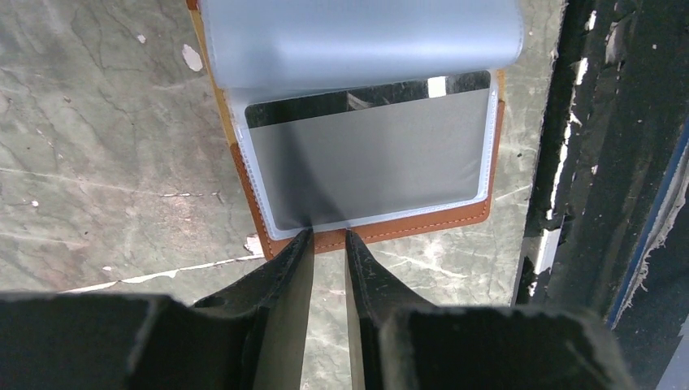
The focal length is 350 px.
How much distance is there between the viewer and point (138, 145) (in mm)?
126

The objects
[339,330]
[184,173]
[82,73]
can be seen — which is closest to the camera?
[82,73]

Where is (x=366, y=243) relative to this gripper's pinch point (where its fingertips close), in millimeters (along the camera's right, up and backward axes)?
(17, -3, -9)

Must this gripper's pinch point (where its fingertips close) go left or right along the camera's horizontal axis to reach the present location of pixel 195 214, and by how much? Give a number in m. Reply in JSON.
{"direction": "left", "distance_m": 0.054}

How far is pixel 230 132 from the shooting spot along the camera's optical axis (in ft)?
0.413

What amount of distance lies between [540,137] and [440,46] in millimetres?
72

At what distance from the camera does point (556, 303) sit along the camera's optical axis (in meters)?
0.209

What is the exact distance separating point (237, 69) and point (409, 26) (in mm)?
55

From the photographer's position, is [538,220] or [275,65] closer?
[275,65]

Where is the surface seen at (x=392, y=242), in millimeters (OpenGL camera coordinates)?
(23, -22, -167)

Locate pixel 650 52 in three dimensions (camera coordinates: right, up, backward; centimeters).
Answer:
(12.4, 5.8, -14.0)

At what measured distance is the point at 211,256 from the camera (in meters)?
0.153

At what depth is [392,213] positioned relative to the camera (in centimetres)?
14.7

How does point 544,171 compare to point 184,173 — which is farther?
point 544,171

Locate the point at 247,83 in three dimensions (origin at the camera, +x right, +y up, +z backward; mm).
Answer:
(-31, 36, -112)

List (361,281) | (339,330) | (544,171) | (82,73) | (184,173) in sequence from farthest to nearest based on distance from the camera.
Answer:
(339,330), (544,171), (184,173), (82,73), (361,281)

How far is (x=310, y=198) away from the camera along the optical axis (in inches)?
5.45

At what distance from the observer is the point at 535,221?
17.6 cm

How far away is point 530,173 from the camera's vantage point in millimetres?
161

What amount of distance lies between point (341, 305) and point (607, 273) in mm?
155

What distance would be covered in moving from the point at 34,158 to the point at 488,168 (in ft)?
0.557

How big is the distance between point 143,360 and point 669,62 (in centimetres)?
20.2

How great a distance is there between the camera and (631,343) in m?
0.236

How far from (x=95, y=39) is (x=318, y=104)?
0.072m

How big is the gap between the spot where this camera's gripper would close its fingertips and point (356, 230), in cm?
1.2

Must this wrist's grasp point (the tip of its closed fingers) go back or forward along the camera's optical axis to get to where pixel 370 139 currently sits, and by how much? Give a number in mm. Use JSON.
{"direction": "back", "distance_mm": 20}
